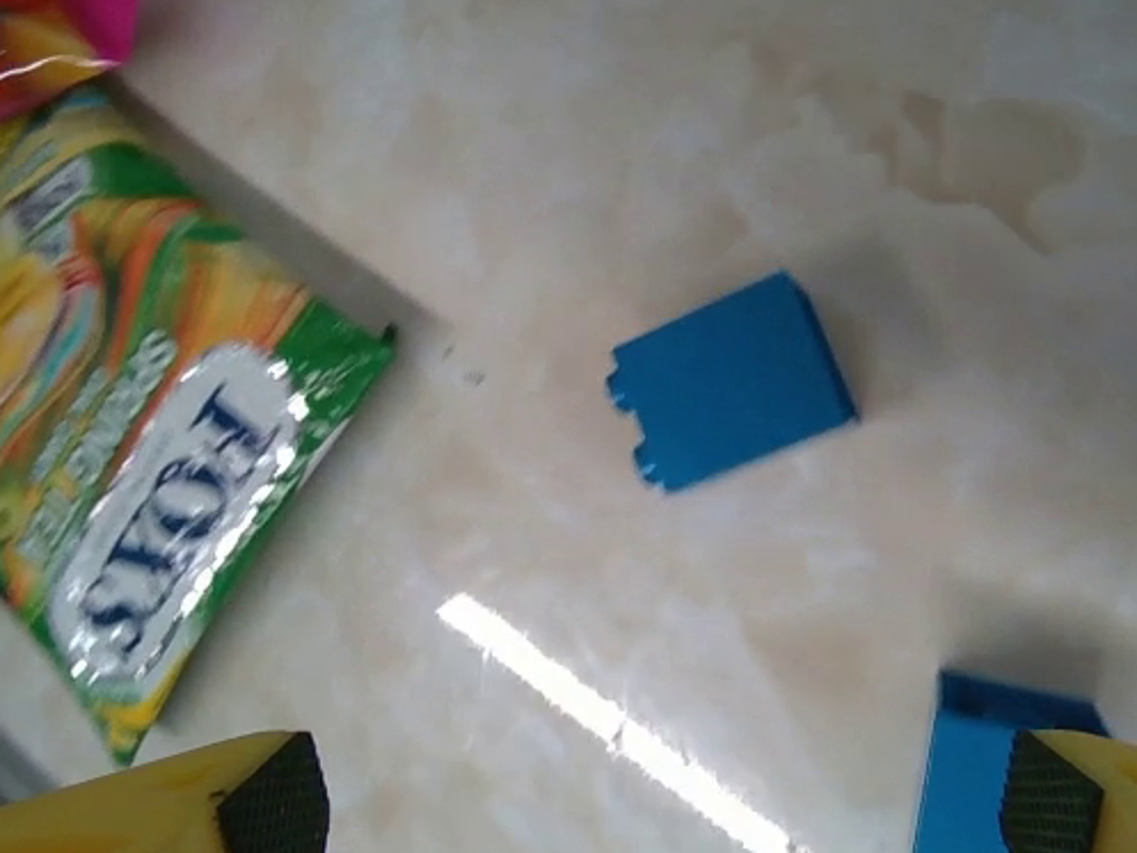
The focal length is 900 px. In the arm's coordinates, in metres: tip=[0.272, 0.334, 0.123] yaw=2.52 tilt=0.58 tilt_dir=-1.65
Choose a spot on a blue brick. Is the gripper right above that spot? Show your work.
Blue brick: at (730, 385)
Going straight down, the gripper lands at: (824, 613)
Offset right in the picture ≈ -0.013 m
Offset up in the picture ≈ 0.049 m
Picture right, in the arm's axes = (cos(yaw), sin(yaw)) = (cos(2.52), sin(2.52)) = (-0.813, 0.582)
Picture up, in the arm's axes = (-sin(yaw), cos(yaw)) = (-0.582, -0.813)
Move = offset right * picture right + offset up * picture up = -0.013 * (-0.813, 0.582) + 0.049 * (-0.582, -0.813) = (-0.018, -0.047) m
Goal = tip + move = (0.272, 0.334) + (-0.018, -0.047) = (0.254, 0.287) m
Distance to move = sqrt((-0.018)^2 + (-0.047)^2) = 0.050 m
Lined up (within 0.02 m)? 0.050 >= 0.02, so no
